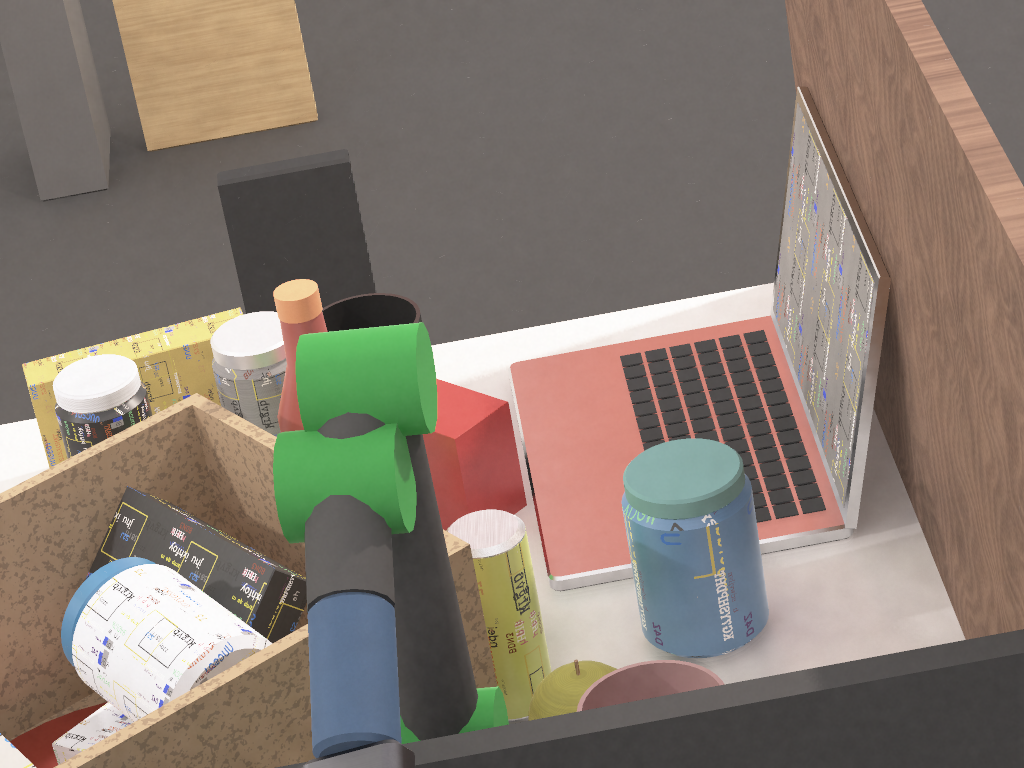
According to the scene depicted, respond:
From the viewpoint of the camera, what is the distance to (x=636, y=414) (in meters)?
2.35

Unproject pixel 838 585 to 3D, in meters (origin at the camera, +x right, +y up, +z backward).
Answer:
(0.218, -0.135, -2.143)

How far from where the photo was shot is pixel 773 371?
7.792 feet

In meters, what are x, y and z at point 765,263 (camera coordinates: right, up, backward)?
(0.334, 0.159, -4.228)

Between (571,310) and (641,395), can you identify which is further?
(571,310)

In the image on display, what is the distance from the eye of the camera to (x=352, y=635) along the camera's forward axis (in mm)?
1549

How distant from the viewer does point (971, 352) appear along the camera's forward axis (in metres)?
1.82

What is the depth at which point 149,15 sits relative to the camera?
472.6 centimetres

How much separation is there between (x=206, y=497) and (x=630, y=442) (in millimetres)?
329

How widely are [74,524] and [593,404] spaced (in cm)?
44.4

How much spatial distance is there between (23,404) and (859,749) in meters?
2.71

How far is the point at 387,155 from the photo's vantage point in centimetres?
469.6

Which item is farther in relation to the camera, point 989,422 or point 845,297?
point 845,297

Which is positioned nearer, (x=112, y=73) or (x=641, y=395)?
(x=641, y=395)

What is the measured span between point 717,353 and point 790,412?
0.11 metres

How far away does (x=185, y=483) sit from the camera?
215.9 cm

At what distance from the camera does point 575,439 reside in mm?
2337

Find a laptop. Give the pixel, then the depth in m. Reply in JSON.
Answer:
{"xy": [725, 389], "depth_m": 2.363}
